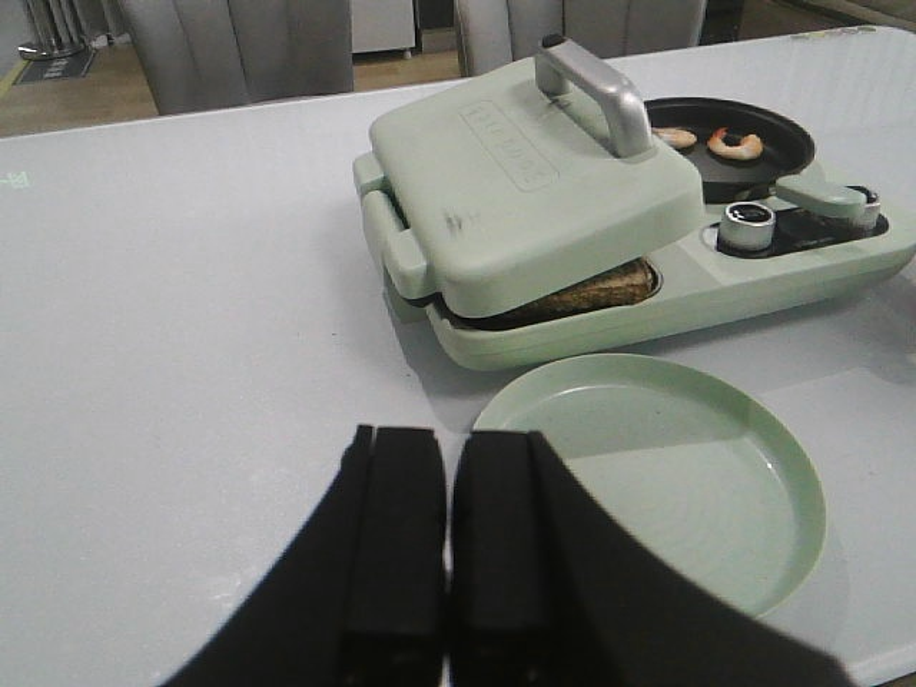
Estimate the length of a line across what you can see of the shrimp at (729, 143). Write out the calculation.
True size: about 4.3 cm
Opposite edges: (709, 139), (761, 151)
Size in pixels = sqrt((761 - 709)^2 + (151 - 139)^2) = 53 px
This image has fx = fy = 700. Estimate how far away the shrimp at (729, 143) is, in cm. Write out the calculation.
Depth = focal length * true size / size in pixels = 700 * 4.3 / 53 = 56.8 cm
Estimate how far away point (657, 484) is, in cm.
38.8
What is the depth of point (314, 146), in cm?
77.4
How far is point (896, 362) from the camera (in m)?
0.47
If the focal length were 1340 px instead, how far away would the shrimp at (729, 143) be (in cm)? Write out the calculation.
Depth = focal length * true size / size in pixels = 1340 * 4.3 / 53 = 108.7 cm
